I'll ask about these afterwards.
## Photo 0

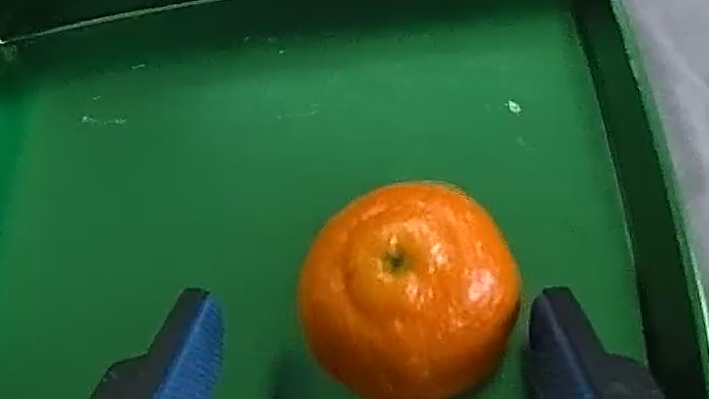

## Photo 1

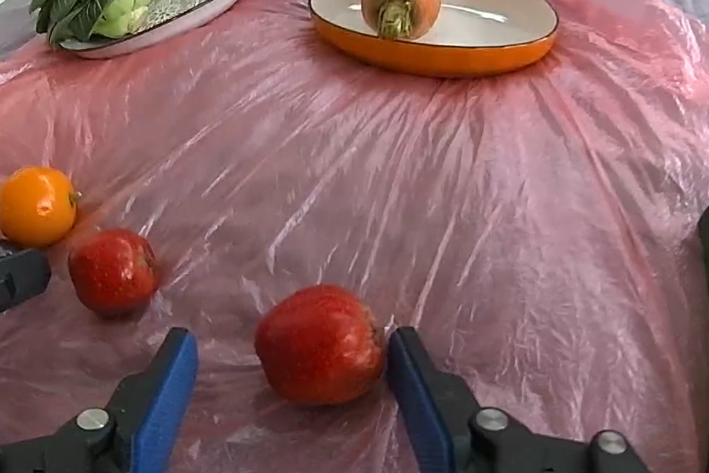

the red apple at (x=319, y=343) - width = 3.2 cm
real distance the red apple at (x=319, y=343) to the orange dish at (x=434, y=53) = 16.5 cm
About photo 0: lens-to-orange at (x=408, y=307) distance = 10.7 cm
